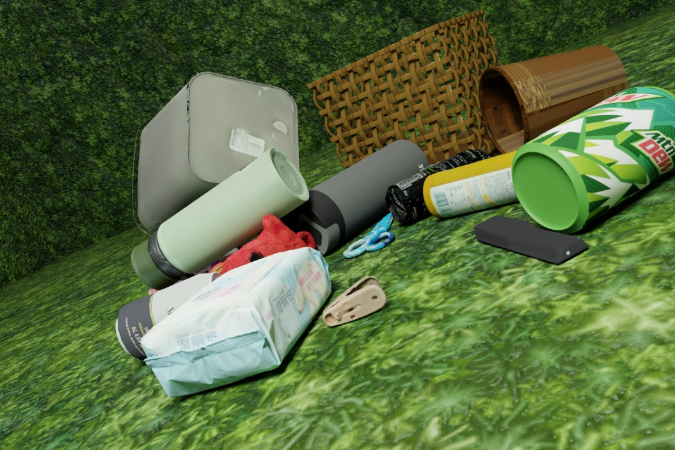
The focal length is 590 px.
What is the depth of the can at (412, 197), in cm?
73.7
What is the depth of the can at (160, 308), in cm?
63.0
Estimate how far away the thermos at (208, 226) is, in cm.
72.1
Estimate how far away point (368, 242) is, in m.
0.73
